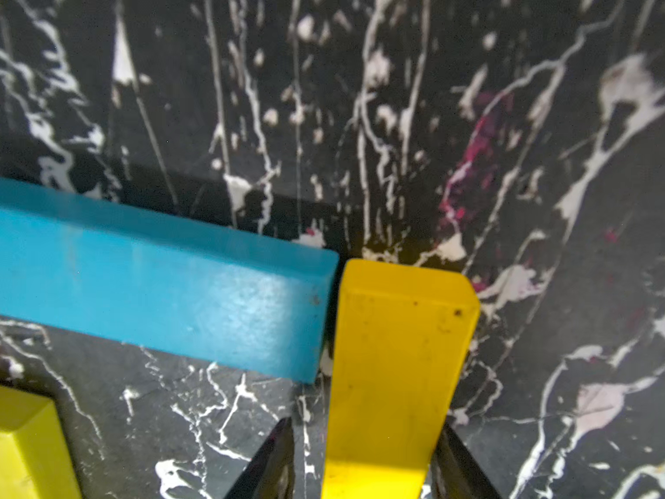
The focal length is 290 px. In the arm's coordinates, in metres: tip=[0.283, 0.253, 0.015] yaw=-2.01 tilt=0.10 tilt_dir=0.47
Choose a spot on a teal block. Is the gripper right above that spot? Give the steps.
Teal block: at (137, 280)
Where the gripper would land: (365, 432)
Error right in the image ~ -0.049 m
Error up in the image ~ 0.055 m
Image right, in the arm's axes = (cos(yaw), sin(yaw)) = (cos(-2.01), sin(-2.01)) = (-0.425, -0.905)
Image up, in the arm's axes = (-sin(yaw), cos(yaw)) = (0.905, -0.425)
Move = error right * image right + error up * image up = -0.049 * (-0.425, -0.905) + 0.055 * (0.905, -0.425) = (0.071, 0.021) m
Target = tip + move = (0.283, 0.253) + (0.071, 0.021) = (0.354, 0.274) m
Distance to move = sqrt(0.071**2 + 0.021**2) = 0.074 m
Lined up (within 0.02 m)? 0.074 >= 0.02, so no
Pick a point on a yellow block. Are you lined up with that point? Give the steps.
Yellow block: at (396, 363)
Where the gripper would land: (365, 432)
Error right in the image ~ 0.009 m
Error up in the image ~ 0.038 m
Image right, in the arm's axes = (cos(yaw), sin(yaw)) = (cos(-2.01), sin(-2.01)) = (-0.425, -0.905)
Image up, in the arm's axes = (-sin(yaw), cos(yaw)) = (0.905, -0.425)
Move = error right * image right + error up * image up = 0.009 * (-0.425, -0.905) + 0.038 * (0.905, -0.425) = (0.031, -0.024) m
Target = tip + move = (0.283, 0.253) + (0.031, -0.024) = (0.314, 0.229) m
Distance to move = sqrt(0.031**2 + (-0.024)**2) = 0.039 m
Lined up (within 0.02 m)? 0.039 >= 0.02, so no
